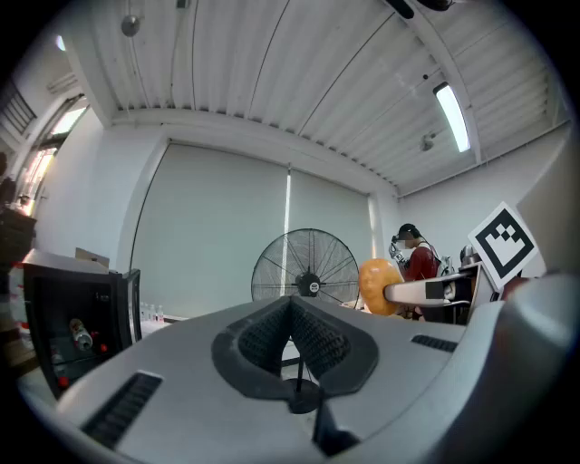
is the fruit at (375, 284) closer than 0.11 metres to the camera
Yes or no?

No

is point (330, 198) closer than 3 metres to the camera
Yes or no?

Yes

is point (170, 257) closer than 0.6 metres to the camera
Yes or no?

No

